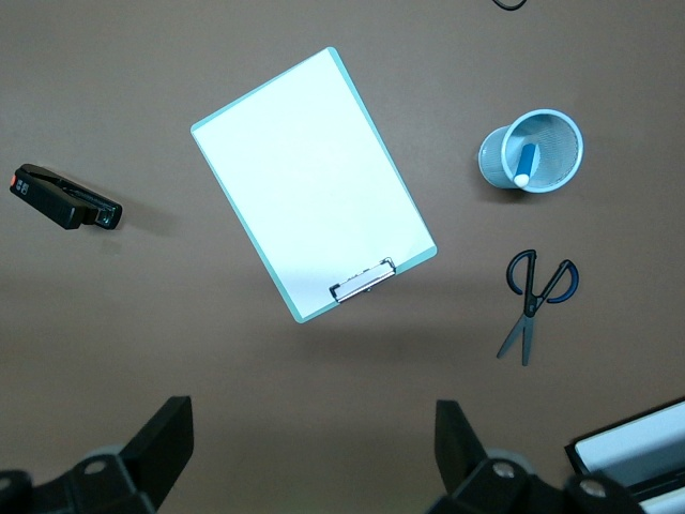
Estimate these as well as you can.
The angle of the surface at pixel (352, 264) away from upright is 90 degrees.
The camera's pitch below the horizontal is 82 degrees.
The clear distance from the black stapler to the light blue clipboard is 5.4 inches.
